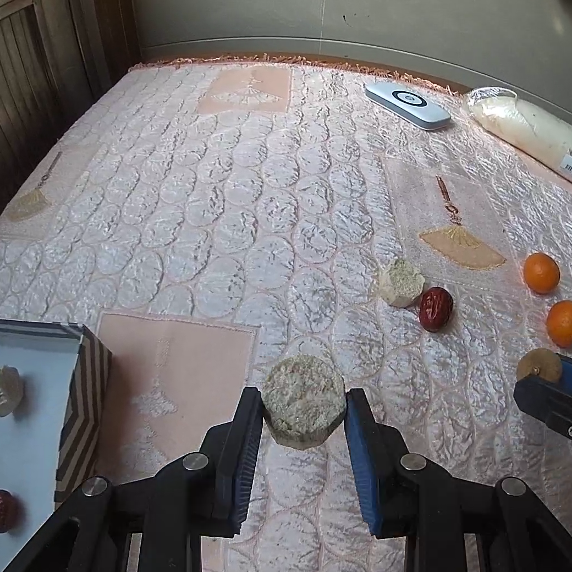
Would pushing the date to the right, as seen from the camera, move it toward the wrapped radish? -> yes
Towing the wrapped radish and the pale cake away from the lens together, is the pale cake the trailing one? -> yes
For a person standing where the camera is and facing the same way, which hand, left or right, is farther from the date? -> left
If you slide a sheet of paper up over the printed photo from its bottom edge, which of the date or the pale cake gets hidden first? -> the pale cake
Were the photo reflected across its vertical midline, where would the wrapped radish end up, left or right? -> left
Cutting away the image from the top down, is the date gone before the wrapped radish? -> no
